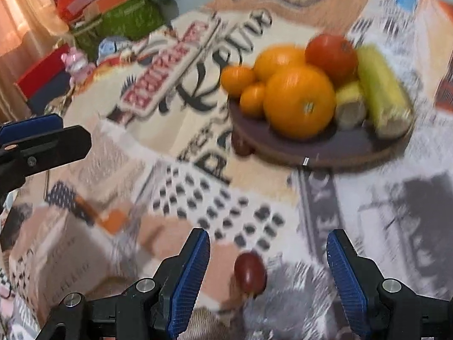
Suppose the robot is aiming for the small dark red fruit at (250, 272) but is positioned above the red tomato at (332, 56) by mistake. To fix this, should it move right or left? left
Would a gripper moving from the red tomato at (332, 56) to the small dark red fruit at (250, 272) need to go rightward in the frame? no
